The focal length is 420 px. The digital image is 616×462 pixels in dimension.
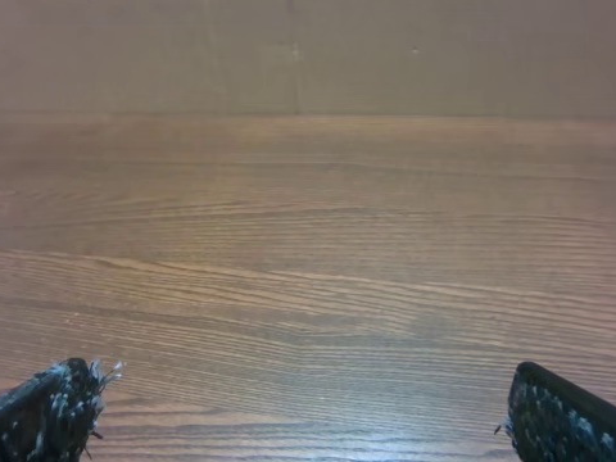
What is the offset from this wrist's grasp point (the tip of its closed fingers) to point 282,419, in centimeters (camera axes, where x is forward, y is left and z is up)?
(26.3, 2.1, -12.7)

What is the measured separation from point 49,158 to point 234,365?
1.786 feet

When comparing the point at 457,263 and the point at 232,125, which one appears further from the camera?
the point at 232,125

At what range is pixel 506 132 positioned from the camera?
0.660m

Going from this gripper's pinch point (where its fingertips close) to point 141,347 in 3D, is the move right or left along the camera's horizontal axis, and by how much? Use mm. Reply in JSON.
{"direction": "left", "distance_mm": 168}

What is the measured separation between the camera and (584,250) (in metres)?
0.467

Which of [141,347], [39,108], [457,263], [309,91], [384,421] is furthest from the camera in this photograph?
[39,108]

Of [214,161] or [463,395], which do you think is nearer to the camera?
[463,395]

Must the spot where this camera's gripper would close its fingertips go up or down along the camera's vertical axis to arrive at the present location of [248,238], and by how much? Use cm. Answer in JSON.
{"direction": "up", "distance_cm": 2.6}

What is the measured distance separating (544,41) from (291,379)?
0.599m

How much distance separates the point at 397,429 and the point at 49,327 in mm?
372

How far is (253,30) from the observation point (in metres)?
0.672

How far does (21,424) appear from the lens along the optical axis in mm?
68

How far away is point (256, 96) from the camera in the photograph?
752 millimetres

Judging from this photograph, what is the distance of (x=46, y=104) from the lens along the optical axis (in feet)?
2.758

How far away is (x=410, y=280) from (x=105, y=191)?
0.462 m

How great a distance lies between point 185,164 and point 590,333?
0.573m

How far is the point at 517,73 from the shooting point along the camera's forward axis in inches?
25.44

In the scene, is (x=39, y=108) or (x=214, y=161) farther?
(x=39, y=108)

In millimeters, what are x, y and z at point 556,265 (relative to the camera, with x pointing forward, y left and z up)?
(455, -274, -37)

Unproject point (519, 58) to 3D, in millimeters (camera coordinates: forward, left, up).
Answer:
(631, -324, 265)

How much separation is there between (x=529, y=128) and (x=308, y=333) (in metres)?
0.506

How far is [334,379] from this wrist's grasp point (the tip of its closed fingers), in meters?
0.304

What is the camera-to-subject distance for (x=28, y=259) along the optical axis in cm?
52.7

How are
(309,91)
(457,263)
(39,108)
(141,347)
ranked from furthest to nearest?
1. (39,108)
2. (309,91)
3. (457,263)
4. (141,347)

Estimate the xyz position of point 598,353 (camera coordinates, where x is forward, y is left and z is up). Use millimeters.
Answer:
(377, -266, -112)

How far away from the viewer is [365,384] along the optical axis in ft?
1.226
